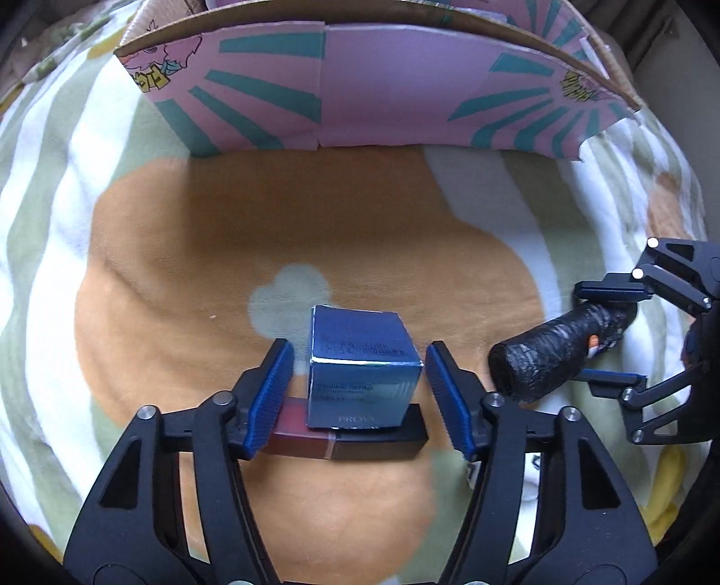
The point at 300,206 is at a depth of 143 millimeters.
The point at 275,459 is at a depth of 104 millimeters.
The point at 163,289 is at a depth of 120 millimeters.
